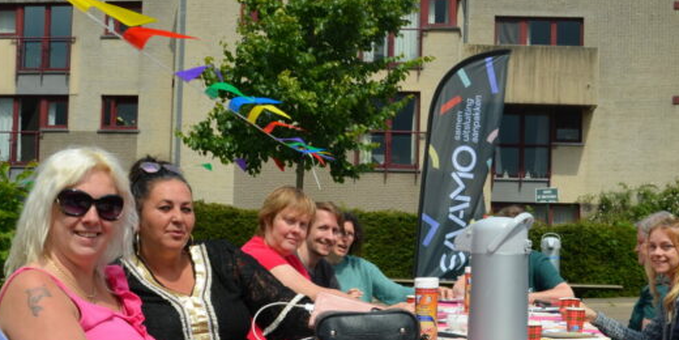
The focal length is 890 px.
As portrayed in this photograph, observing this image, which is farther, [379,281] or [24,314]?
[379,281]

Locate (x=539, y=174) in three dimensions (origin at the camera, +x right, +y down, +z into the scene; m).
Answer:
(5.80, 0.12, 25.24)

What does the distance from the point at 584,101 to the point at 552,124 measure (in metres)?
1.74

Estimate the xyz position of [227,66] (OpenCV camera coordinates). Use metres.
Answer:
(-2.11, -1.97, 17.42)

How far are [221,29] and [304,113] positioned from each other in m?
9.13

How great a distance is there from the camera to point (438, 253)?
371 inches

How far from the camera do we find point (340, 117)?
17.3 metres

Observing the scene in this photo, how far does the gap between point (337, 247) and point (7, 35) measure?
23.5 metres

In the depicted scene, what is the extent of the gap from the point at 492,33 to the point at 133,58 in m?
10.3

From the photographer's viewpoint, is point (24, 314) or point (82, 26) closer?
point (24, 314)

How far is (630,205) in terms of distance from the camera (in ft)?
76.6

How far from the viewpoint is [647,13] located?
2460cm

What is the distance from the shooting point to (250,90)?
17.5m

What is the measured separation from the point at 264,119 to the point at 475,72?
8414mm

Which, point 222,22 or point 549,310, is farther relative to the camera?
point 222,22

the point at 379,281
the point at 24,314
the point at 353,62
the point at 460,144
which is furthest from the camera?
the point at 353,62

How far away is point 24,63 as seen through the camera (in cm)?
2770

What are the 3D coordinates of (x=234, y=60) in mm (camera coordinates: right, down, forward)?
(-1981, -2072, 17396)

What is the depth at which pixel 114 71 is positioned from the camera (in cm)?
2653

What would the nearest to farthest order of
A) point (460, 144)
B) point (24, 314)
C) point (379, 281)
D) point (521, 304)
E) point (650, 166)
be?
point (24, 314) < point (521, 304) < point (379, 281) < point (460, 144) < point (650, 166)

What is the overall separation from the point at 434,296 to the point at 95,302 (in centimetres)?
147

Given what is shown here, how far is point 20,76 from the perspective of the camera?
90.4 feet

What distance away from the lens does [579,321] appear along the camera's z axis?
470 centimetres
